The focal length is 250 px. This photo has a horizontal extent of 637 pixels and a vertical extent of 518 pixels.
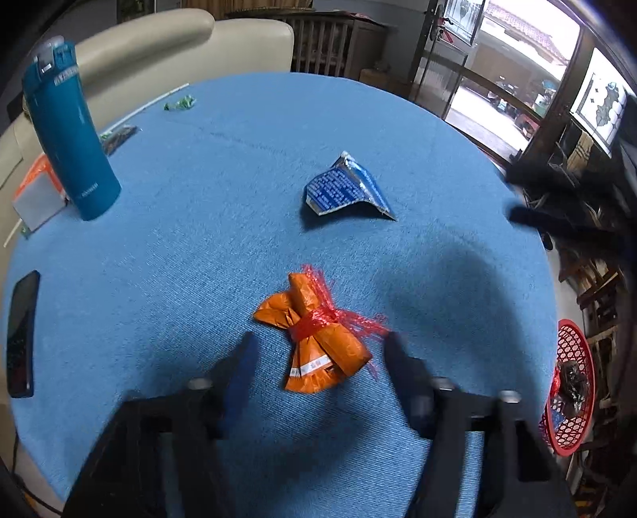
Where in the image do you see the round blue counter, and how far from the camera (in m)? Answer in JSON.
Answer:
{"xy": [198, 259], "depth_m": 0.177}

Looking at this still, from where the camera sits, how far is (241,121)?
0.30 meters

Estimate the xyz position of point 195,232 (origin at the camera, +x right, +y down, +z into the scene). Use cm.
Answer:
(-10.5, -3.5, 19.0)

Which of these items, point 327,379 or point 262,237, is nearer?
point 327,379

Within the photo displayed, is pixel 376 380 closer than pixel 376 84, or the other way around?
pixel 376 380

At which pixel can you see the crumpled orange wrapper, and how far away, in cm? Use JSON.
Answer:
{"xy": [316, 339], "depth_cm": 14.1}

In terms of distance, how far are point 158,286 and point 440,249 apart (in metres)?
0.25

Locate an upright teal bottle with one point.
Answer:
(67, 135)

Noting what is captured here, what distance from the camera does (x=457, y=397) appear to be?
67mm

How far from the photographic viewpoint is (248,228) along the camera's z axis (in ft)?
0.65

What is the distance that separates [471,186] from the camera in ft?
0.95

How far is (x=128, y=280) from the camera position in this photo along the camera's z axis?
0.16 meters

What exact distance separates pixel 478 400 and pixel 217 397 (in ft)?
0.30

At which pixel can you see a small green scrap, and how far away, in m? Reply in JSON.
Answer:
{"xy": [179, 104], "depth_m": 0.329}

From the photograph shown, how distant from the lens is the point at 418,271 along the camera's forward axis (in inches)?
7.75

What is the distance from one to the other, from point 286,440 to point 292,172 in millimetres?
241

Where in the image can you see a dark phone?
[22,334]

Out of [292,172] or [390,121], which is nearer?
[292,172]

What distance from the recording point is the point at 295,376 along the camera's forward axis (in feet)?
0.45

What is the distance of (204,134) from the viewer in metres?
0.28

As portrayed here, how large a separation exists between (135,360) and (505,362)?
29.9cm

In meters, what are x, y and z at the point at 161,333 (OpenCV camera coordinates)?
(-0.111, 0.042, 0.144)

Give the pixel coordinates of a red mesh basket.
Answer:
(573,351)
